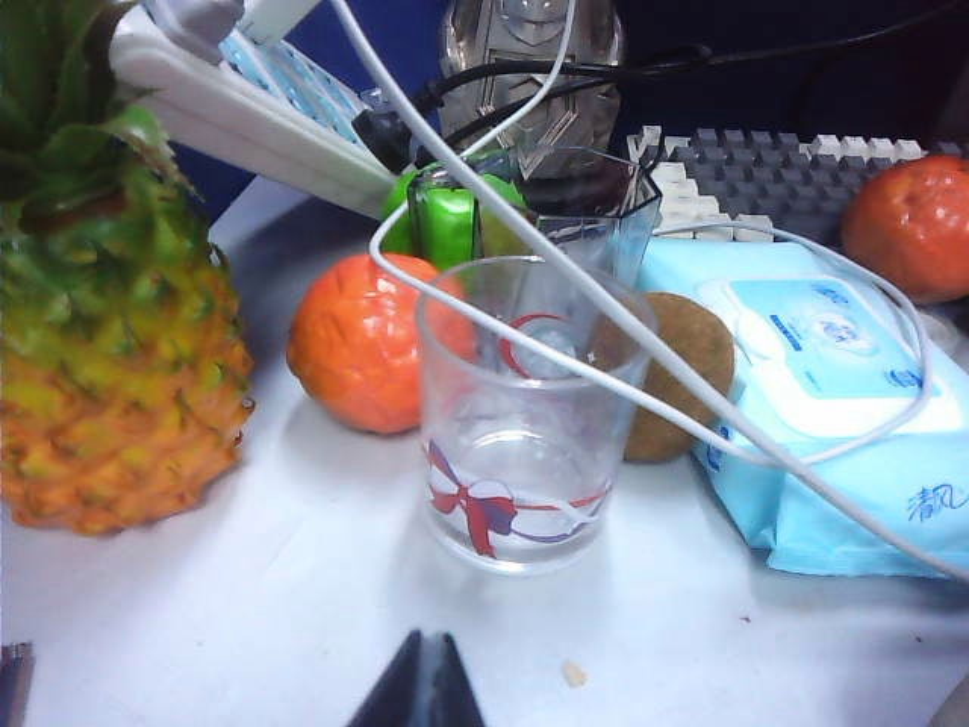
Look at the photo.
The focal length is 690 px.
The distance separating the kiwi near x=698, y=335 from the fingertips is 19.8 centimeters.
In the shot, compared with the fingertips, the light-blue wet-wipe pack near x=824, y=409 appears higher.
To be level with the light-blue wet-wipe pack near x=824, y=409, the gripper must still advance 16.6 centimeters.
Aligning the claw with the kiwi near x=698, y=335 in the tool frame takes 8.5 centimeters right and 3.9 centimeters down.
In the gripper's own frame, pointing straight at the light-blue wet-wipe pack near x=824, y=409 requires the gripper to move down.
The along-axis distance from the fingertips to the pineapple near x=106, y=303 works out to 11.8 centimeters.
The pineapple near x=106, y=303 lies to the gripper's left.
